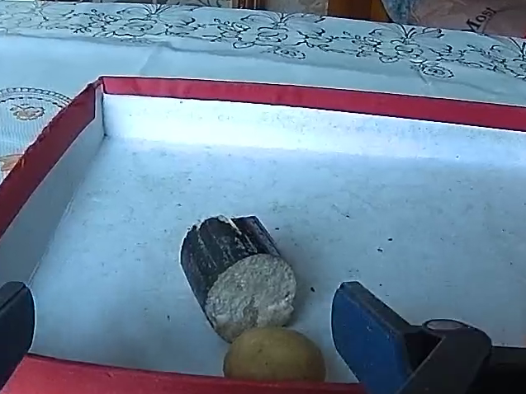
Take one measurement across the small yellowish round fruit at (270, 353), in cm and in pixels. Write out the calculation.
Real size ≈ 2.8 cm
Edges: (226, 353), (323, 355)
Size in the image = sqrt((323 - 226)^2 + (355 - 353)^2) = 97 px
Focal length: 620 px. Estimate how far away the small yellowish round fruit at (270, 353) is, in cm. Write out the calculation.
Depth = focal length * real size / size in the image = 620 * 2.8 / 97 = 17.9 cm
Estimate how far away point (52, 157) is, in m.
0.27
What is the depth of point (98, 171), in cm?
30.2
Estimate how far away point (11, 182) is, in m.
0.23
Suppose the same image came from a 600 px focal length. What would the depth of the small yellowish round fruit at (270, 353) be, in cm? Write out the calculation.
Depth = focal length * real size / size in the image = 600 * 2.8 / 97 = 17.3 cm
